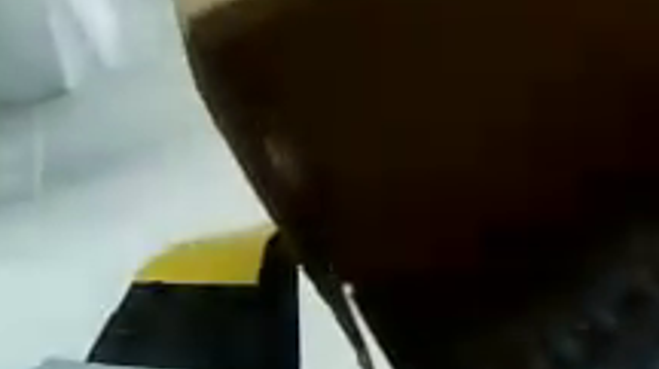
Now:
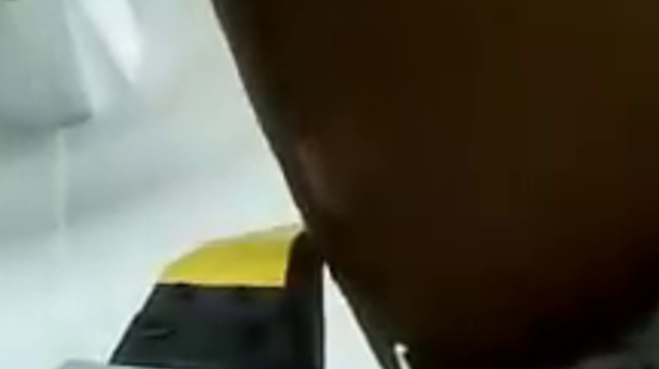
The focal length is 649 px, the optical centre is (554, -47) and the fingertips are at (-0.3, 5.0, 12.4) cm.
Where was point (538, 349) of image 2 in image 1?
[486, 294]
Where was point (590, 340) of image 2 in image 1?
[537, 286]
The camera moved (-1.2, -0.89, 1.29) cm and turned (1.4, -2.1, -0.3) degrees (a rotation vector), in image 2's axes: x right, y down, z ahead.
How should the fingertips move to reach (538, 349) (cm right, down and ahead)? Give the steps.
Match in image 1: (486, 294)
Lens distortion: too large to triangulate
Depth: about 19.8 cm
Right of the camera: about -0.5 cm
Down from the camera: about 14.0 cm
From the fingertips = (right, down, depth) - fingertips = (-0.5, 14.0, 19.8) - (-0.3, 5.0, 12.4) = (-0.2, 9.0, 7.4) cm
Would closing now pinch that exact spot? no
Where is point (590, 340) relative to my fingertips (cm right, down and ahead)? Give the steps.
Match in image 1: (537, 286)
Lens distortion: too large to triangulate
Depth: about 20.0 cm
Right of the camera: about 1.3 cm
Down from the camera: about 13.7 cm
From the fingertips = (right, down, depth) - fingertips = (1.3, 13.7, 20.0) - (-0.3, 5.0, 12.4) = (1.6, 8.7, 7.6) cm
Would closing now pinch that exact spot? no
